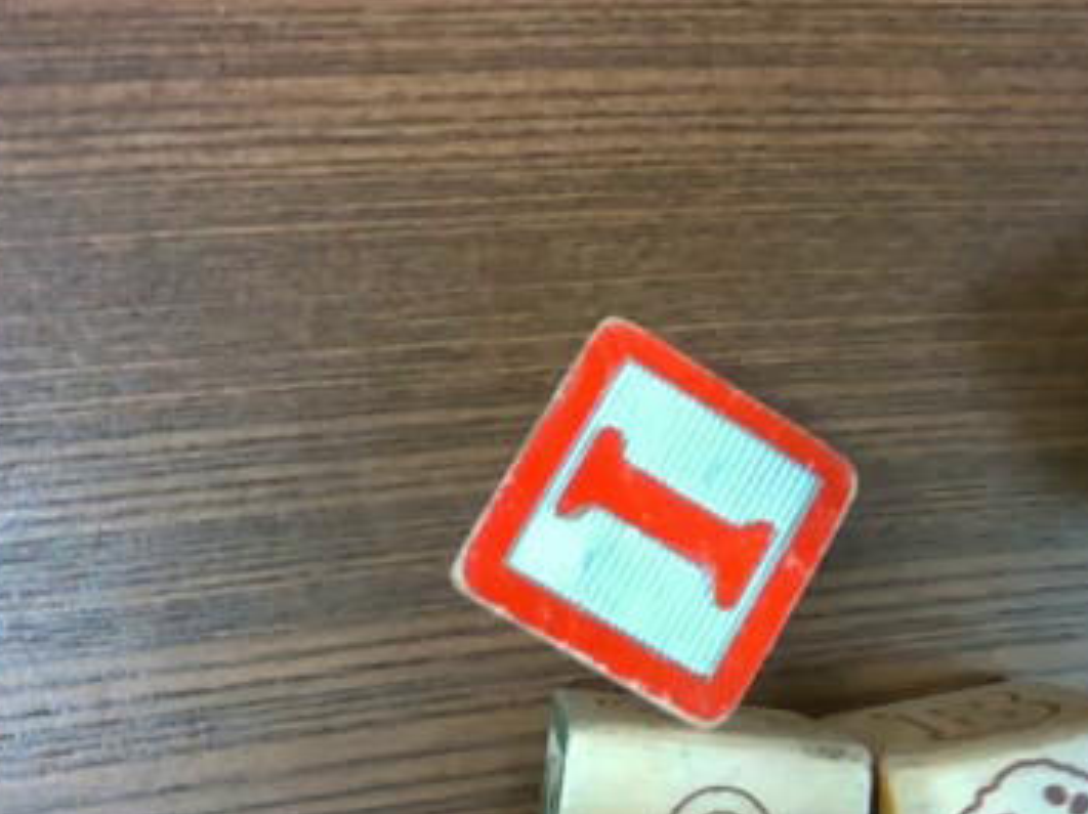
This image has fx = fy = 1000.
- is the red-faced cube at pixel x=668, y=508 thinner than 7 centimeters across
- yes
